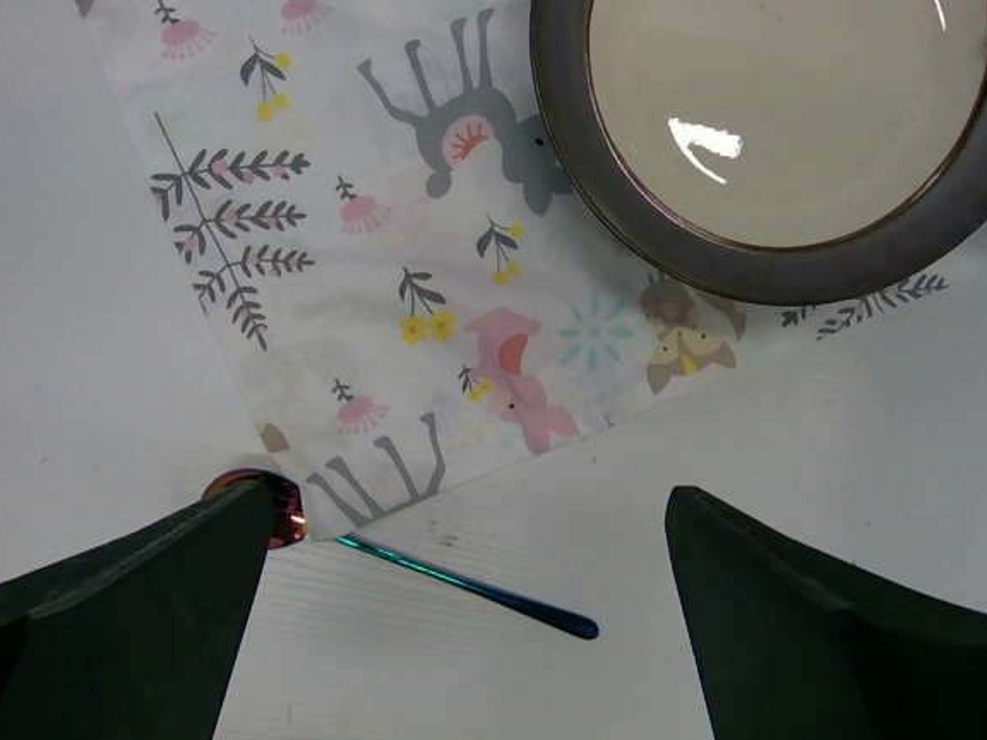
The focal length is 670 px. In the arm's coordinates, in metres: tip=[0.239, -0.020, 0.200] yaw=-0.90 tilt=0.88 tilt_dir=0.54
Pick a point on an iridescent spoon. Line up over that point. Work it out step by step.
Iridescent spoon: pixel (288, 530)
Going straight down, the gripper lands at: (424, 447)
Error right in the image ~ -0.065 m
Error up in the image ~ -0.039 m
Image right, in the arm's axes = (cos(yaw), sin(yaw)) = (cos(-0.90), sin(-0.90)) = (0.622, -0.783)
Image up, in the arm's axes = (-sin(yaw), cos(yaw)) = (0.783, 0.622)
Move = error right * image right + error up * image up = -0.065 * (0.622, -0.783) + (-0.039) * (0.783, 0.622) = (-0.071, 0.027) m
New position = tip + move = (0.239, -0.020) + (-0.071, 0.027) = (0.168, 0.007) m
Distance to move = sqrt((-0.071)**2 + 0.027**2) = 0.076 m
Lined up to begin with (within 0.02 m)? 0.076 >= 0.02, so no
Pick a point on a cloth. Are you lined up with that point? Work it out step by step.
Cloth: pixel (429, 319)
Going straight down, the gripper lands at: (424, 447)
Error right in the image ~ 0.002 m
Error up in the image ~ 0.064 m
Image right, in the arm's axes = (cos(yaw), sin(yaw)) = (cos(-0.90), sin(-0.90)) = (0.622, -0.783)
Image up, in the arm's axes = (-sin(yaw), cos(yaw)) = (0.783, 0.622)
Move = error right * image right + error up * image up = 0.002 * (0.622, -0.783) + 0.064 * (0.783, 0.622) = (0.051, 0.038) m
New position = tip + move = (0.239, -0.020) + (0.051, 0.038) = (0.290, 0.018) m
Distance to move = sqrt(0.051**2 + 0.038**2) = 0.064 m
Lined up (within 0.02 m)? 0.064 >= 0.02, so no
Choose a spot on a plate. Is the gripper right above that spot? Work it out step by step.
Plate: pixel (787, 151)
Going straight down, the gripper lands at: (424, 447)
Error right in the image ~ 0.168 m
Error up in the image ~ 0.142 m
Image right, in the arm's axes = (cos(yaw), sin(yaw)) = (cos(-0.90), sin(-0.90)) = (0.622, -0.783)
Image up, in the arm's axes = (-sin(yaw), cos(yaw)) = (0.783, 0.622)
Move = error right * image right + error up * image up = 0.168 * (0.622, -0.783) + 0.142 * (0.783, 0.622) = (0.216, -0.043) m
New position = tip + move = (0.239, -0.020) + (0.216, -0.043) = (0.455, -0.063) m
Distance to move = sqrt(0.216**2 + (-0.043)**2) = 0.220 m
Lined up (within 0.02 m)? 0.220 >= 0.02, so no
